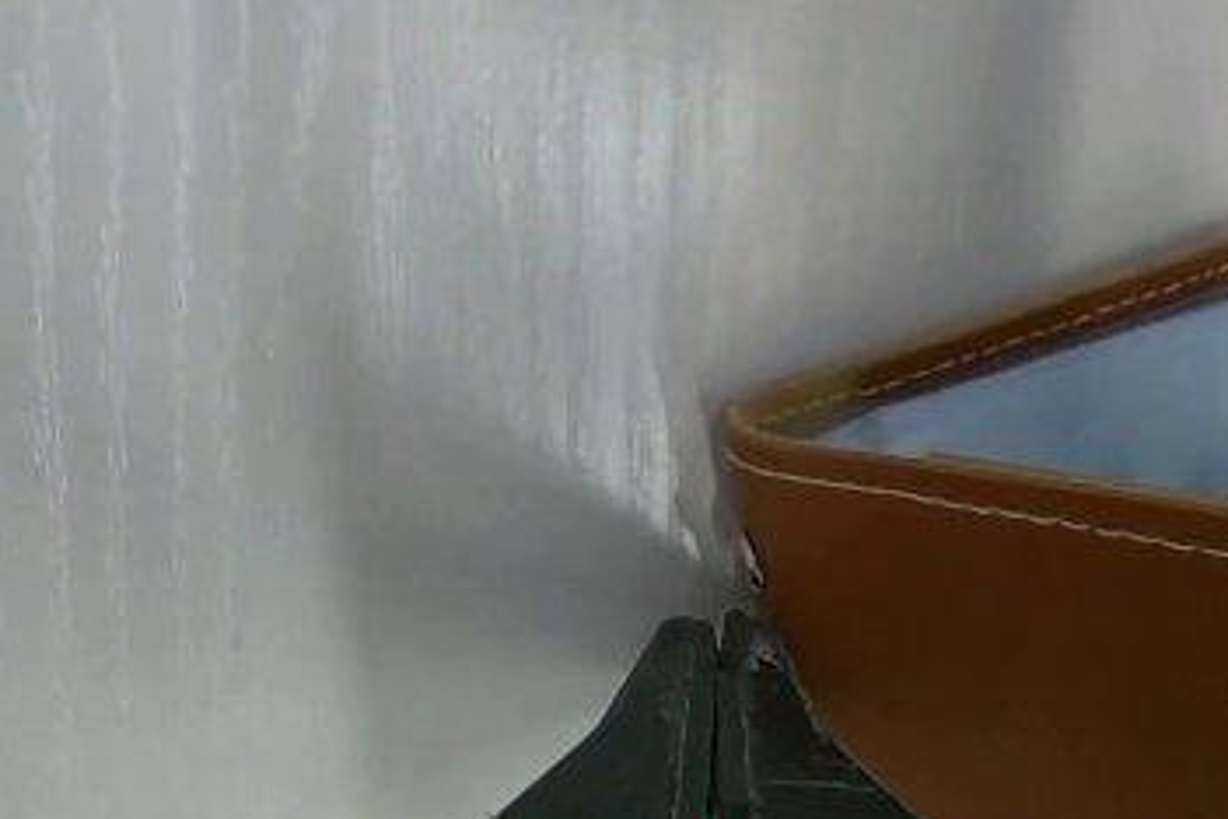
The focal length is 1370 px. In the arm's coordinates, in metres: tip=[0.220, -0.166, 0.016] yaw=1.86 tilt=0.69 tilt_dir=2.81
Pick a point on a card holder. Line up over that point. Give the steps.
Card holder: pixel (1163, 687)
Where the gripper would land: (705, 641)
Error right in the image ≈ 0.020 m
Error up in the image ≈ 0.012 m, ignoring height (the point only appears below the landing spot because of the viewpoint)
Image right, in the arm's axes = (cos(yaw), sin(yaw)) = (cos(1.86), sin(1.86)) = (-0.285, 0.958)
Image up, in the arm's axes = (-sin(yaw), cos(yaw)) = (-0.958, -0.285)
Move = error right * image right + error up * image up = 0.020 * (-0.285, 0.958) + 0.012 * (-0.958, -0.285) = (-0.017, 0.016) m
Target = tip + move = (0.220, -0.166) + (-0.017, 0.016) = (0.203, -0.150) m
Distance to move = sqrt((-0.017)^2 + 0.016^2) = 0.023 m
Lined up already (within 0.02 m)? 0.023 >= 0.02, so no
